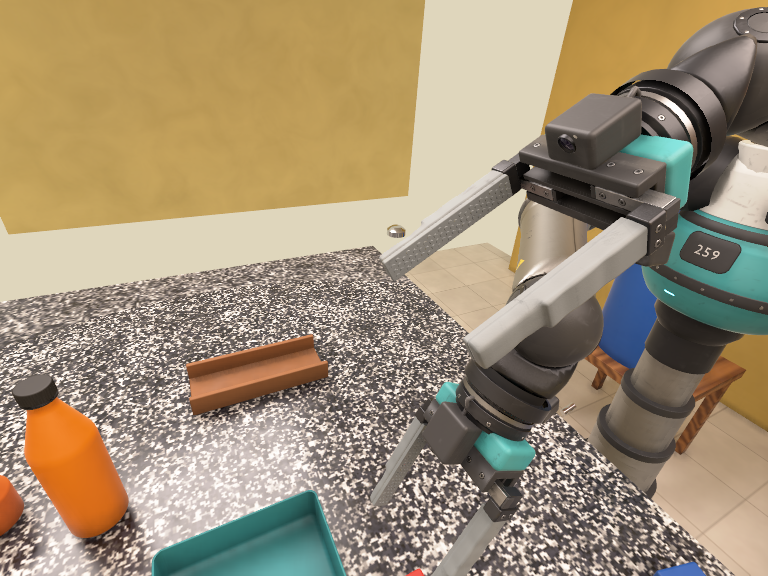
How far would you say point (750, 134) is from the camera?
0.816 ft

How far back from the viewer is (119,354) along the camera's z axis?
0.716 meters

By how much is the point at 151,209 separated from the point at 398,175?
2.588m

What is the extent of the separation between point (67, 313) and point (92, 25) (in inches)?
126.47

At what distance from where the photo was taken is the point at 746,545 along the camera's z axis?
1375 mm

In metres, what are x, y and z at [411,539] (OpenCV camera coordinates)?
(0.033, 0.300, 0.466)

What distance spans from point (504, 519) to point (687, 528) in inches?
65.86

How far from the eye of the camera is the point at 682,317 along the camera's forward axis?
0.626 metres

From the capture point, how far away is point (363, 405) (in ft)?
2.108

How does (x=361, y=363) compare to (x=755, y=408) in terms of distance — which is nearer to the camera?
(x=361, y=363)

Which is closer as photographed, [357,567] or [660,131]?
[660,131]

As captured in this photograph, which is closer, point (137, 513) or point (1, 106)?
point (137, 513)

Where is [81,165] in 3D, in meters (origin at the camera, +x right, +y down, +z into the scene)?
(-2.496, -1.011, 3.223)

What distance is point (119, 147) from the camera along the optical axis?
3280 mm

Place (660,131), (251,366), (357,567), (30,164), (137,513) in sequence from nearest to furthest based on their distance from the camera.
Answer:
(660,131)
(357,567)
(137,513)
(251,366)
(30,164)

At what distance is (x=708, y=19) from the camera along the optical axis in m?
1.752

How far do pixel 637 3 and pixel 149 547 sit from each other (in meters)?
2.809

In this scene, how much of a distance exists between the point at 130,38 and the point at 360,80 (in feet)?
6.360

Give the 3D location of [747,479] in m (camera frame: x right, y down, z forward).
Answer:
(1.494, 0.787, 1.606)

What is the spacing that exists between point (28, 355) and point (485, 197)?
85.3 cm

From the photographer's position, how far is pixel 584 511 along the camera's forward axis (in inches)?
19.97

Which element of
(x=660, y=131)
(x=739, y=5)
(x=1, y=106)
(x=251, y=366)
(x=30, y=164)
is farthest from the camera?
(x=30, y=164)

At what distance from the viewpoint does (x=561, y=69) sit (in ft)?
7.995
